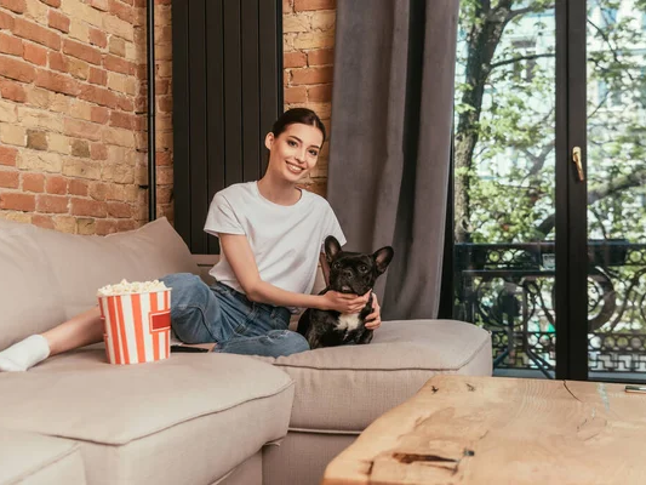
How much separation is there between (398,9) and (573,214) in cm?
123

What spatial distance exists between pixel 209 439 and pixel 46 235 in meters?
1.07

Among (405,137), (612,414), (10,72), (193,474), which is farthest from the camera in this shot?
(405,137)

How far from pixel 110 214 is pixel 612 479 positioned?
2876 mm

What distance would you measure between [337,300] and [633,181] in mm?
1677

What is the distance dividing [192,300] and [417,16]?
1.86m

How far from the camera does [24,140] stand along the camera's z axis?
9.19ft

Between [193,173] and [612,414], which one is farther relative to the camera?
[193,173]

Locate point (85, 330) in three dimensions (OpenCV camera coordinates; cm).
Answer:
(-68, 25, 198)

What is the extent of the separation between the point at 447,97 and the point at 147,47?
5.09ft

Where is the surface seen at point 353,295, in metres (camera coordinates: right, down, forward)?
(0.10, 0.17, 2.21)

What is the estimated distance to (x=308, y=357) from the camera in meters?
2.02

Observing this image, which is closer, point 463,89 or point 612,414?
point 612,414

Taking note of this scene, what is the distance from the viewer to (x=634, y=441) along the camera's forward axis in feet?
3.42

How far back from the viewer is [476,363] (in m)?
2.21

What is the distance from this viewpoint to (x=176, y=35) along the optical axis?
3517 millimetres

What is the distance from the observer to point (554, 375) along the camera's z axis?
3188mm

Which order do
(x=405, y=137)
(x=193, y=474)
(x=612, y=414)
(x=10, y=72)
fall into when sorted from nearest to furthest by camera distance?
(x=612, y=414) < (x=193, y=474) < (x=10, y=72) < (x=405, y=137)

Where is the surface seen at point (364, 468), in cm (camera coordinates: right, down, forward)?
(5, 30, 91)

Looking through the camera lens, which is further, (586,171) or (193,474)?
(586,171)

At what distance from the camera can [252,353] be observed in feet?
6.94

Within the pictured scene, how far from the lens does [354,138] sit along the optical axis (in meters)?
3.24

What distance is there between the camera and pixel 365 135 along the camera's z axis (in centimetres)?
323
